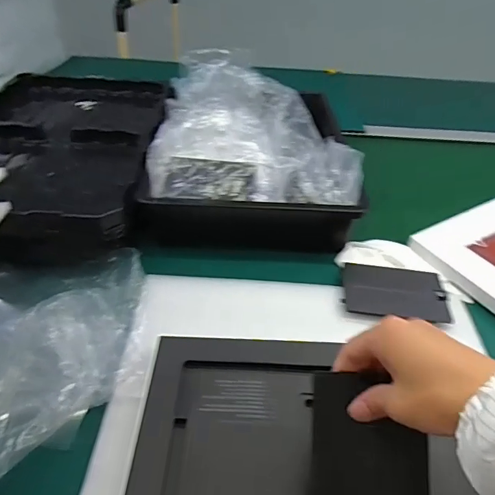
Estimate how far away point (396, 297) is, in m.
0.50
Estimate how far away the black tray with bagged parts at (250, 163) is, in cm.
65.9
